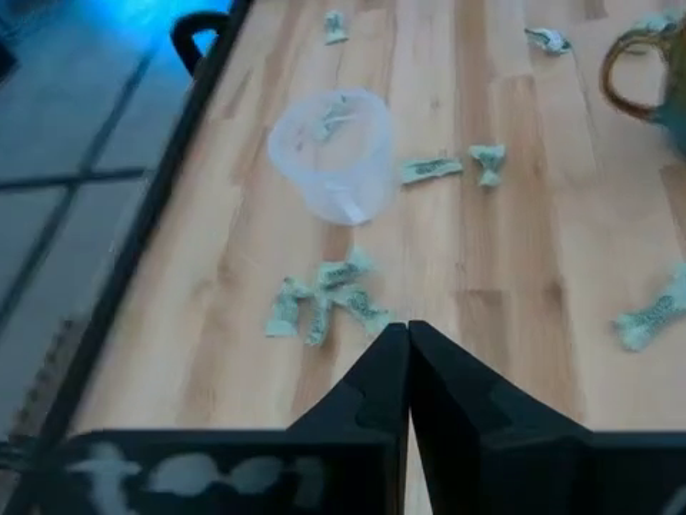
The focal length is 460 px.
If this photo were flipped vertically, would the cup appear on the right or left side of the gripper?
left
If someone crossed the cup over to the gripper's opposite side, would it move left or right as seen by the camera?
right
